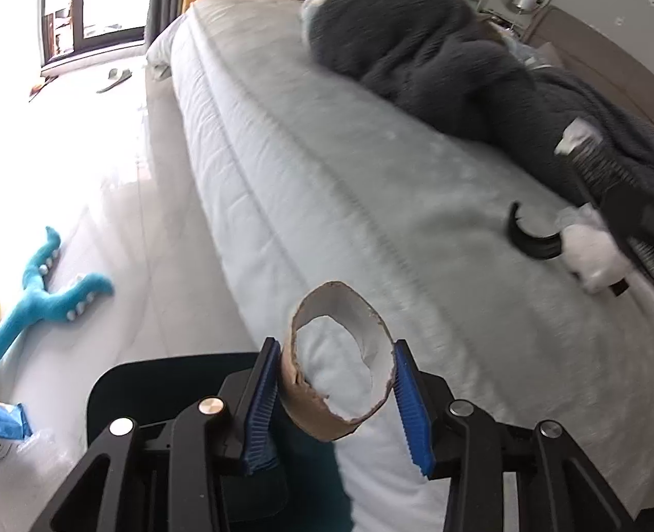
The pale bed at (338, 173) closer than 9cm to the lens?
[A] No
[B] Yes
A
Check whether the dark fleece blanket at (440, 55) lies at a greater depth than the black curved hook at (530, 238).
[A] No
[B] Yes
B
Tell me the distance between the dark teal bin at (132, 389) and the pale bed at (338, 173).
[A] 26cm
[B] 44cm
A
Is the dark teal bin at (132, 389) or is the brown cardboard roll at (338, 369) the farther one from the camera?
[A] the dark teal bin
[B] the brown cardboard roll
A
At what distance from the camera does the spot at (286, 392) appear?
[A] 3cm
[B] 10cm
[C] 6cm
B
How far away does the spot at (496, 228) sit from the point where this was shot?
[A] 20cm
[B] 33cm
A
